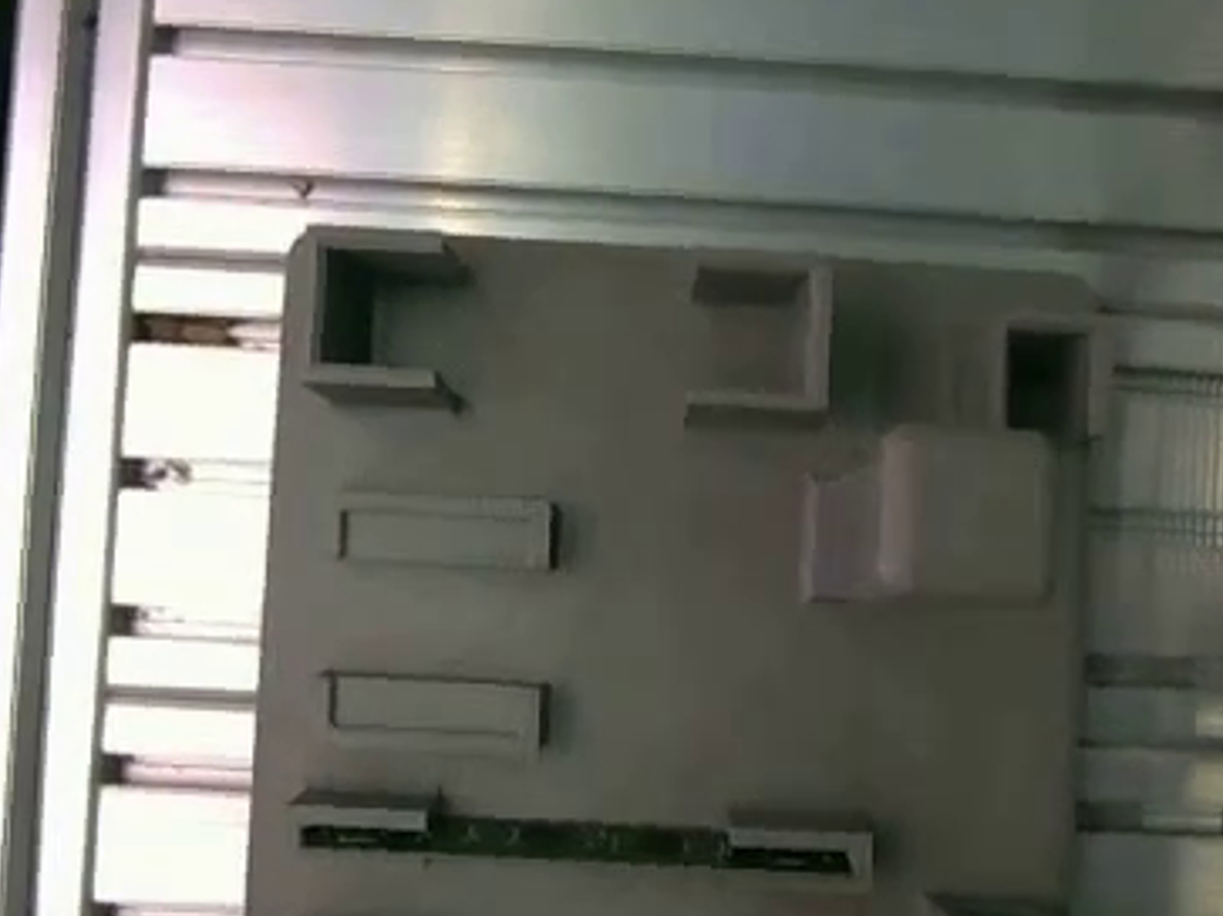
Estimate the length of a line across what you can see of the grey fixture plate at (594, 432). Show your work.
Physical span ≈ 21.6 cm
Opposite edges: (265, 616), (1078, 669)
Apparent span = √((1078 - 265)² + (669 - 616)²) = 815 px
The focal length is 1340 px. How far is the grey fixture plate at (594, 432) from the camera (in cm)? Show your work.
Distance = focal length · physical span / apparent span = 1340 · 21.6 / 815 = 35.5 cm
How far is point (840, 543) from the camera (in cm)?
30.1
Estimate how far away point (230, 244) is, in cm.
36.1
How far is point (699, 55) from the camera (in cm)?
36.7
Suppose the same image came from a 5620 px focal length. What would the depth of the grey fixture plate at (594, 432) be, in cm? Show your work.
Distance = focal length · physical span / apparent span = 5620 · 21.6 / 815 = 148.9 cm
